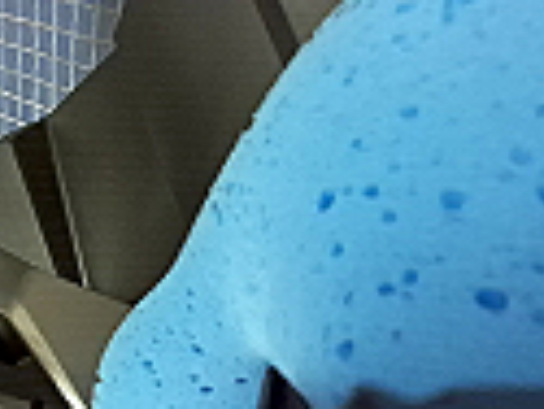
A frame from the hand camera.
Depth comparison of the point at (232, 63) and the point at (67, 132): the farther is the point at (67, 132).
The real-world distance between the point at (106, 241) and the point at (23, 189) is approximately 11 centimeters.
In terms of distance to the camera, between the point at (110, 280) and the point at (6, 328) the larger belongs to the point at (110, 280).
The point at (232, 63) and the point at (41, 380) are 22 centimeters apart.
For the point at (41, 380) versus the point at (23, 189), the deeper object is the point at (23, 189).
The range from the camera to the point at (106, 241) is 38 centimeters.
